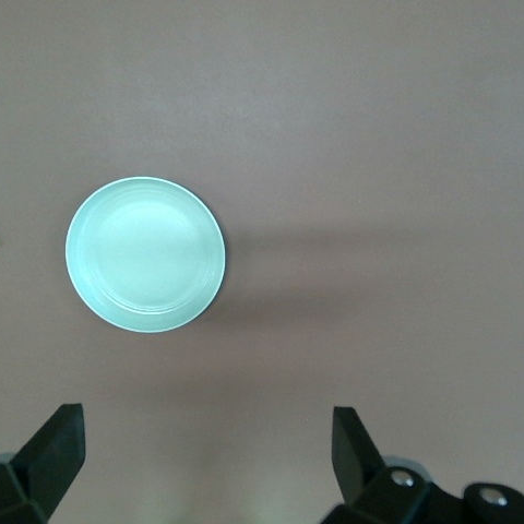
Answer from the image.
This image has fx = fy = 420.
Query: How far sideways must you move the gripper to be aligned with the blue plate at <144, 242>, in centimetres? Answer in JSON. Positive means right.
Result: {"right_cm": -10.8}
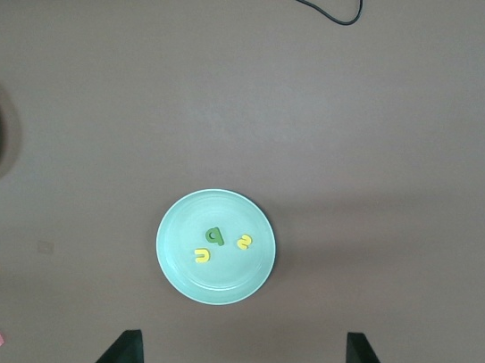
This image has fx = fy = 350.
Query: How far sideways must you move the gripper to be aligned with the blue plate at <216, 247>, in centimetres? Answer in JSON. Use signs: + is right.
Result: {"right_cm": -7.8}
